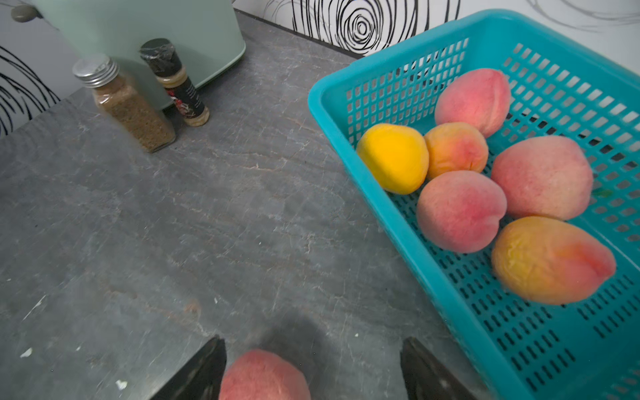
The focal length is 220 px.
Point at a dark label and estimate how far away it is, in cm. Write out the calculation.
Pixel: (185, 97)
Opposite edges: (175, 106), (197, 93)
Size in pixels = sqrt((197 - 175)^2 + (106 - 93)^2) = 26 px
Physical size: about 3.5 cm
Depth = focal length * physical size / size in pixels = 220 * 3.5 / 26 = 29.6 cm
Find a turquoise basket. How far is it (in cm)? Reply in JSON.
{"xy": [541, 352], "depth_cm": 19.9}
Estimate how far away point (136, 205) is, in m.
0.304
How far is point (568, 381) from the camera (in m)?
0.186
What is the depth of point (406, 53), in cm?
23.9
